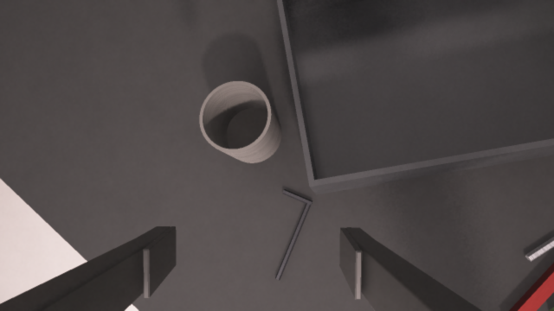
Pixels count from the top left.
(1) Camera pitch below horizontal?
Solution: 76 degrees
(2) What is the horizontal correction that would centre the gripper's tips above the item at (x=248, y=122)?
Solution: 11.0 centimetres
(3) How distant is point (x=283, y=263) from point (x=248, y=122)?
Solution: 14.8 centimetres
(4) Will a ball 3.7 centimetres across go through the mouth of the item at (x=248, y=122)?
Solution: yes
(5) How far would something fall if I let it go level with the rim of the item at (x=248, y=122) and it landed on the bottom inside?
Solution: 6.3 centimetres
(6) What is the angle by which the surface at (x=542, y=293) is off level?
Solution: 1 degree
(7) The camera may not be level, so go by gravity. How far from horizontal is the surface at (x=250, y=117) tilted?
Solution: 0 degrees
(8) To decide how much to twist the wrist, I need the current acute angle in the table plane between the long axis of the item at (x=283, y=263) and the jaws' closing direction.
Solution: 67 degrees
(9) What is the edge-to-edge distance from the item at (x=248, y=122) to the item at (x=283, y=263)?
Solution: 3.7 centimetres
